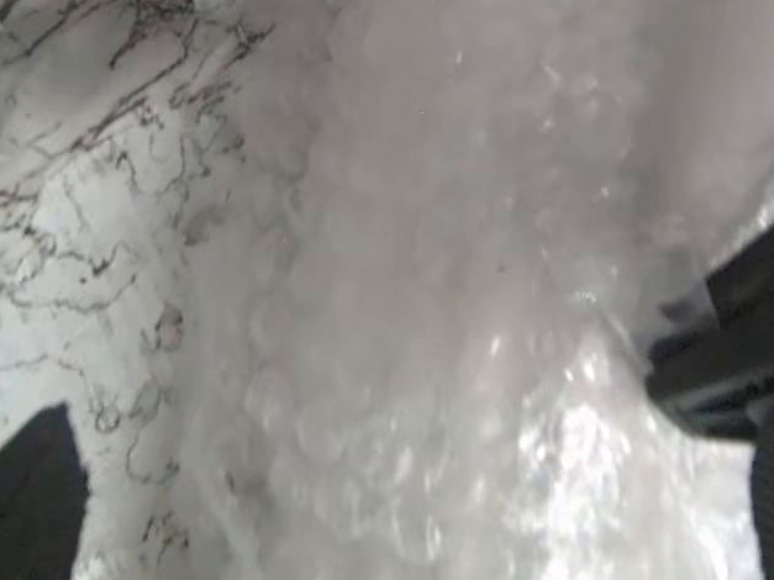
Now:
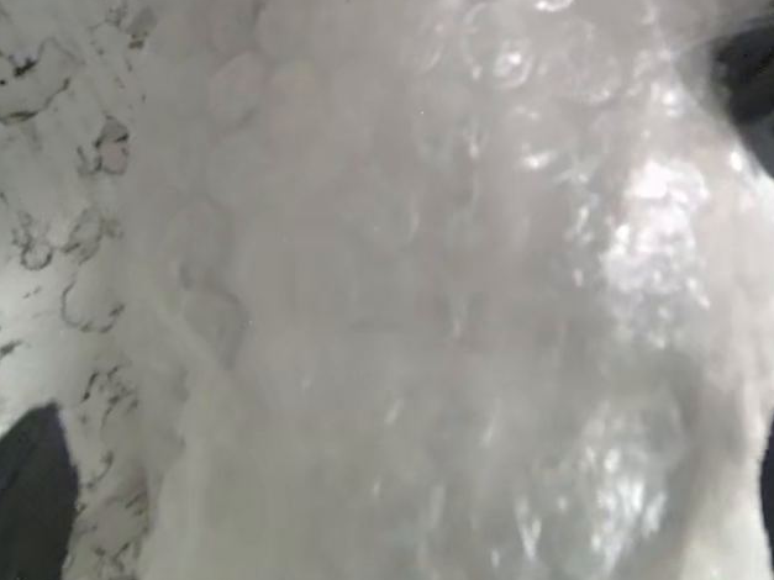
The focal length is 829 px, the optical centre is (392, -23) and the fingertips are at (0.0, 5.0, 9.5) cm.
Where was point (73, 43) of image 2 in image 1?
[139, 245]
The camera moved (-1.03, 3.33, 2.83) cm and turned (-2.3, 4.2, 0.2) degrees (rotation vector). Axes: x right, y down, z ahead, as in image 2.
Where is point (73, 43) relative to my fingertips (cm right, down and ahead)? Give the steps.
Match in image 1: (139, 245)
Lens distortion: small, but non-square pixels can throw off triangulation
Depth ≈ 13.4 cm
Right of the camera = (x - centre x) × depth / focal length = (73 - 392) × 13.4 / 829 = -5.2 cm
Down from the camera = (y - centre y) × depth / focal length = (43 - (-23)) × 13.4 / 829 = 1.1 cm
From the fingertips = (right, down, depth) - fingertips = (-5.2, 1.1, 13.4) - (0.0, 5.0, 9.5) = (-5.2, -3.9, 3.9) cm
Between the fingers? no
